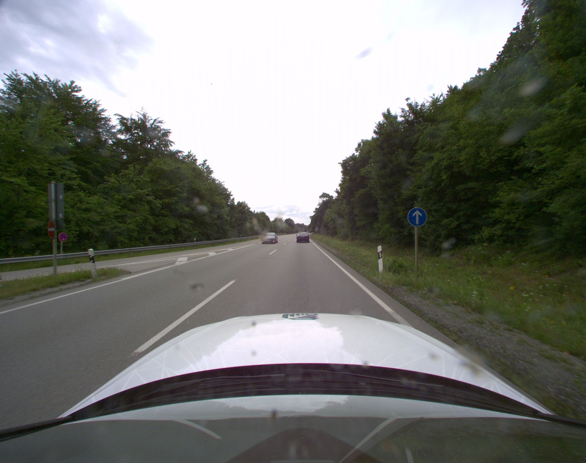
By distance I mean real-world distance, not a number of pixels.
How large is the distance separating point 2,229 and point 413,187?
86.8 feet

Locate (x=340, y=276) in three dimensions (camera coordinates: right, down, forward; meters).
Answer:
(1.43, 1.51, 7.18)

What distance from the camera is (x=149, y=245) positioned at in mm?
24202

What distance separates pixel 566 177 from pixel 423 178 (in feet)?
17.8

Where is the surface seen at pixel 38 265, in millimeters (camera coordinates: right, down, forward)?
(-15955, 2173, 13507)

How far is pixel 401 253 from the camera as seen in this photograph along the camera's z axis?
512 inches

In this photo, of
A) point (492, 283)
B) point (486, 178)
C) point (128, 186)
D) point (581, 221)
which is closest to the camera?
point (581, 221)

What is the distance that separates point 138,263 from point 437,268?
1449cm

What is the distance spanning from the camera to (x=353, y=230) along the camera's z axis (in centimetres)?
2979

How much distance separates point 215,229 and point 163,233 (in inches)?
394

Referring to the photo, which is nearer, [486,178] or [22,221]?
[486,178]

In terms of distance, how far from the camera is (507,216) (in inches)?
272

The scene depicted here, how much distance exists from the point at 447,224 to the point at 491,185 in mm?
2418

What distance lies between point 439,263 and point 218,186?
3933 centimetres

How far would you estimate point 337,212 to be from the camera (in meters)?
46.0

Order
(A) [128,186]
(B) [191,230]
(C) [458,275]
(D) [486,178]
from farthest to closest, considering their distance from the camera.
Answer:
(B) [191,230] → (A) [128,186] → (D) [486,178] → (C) [458,275]

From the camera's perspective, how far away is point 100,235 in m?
19.5

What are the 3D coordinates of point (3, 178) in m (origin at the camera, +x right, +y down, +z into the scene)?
(-17.30, -2.98, 12.92)

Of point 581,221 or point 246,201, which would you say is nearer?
point 581,221

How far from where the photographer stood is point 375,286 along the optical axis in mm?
5957

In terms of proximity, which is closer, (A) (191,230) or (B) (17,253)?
(B) (17,253)

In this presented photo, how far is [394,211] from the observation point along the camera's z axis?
13345 mm

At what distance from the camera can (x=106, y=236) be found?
67.1 feet
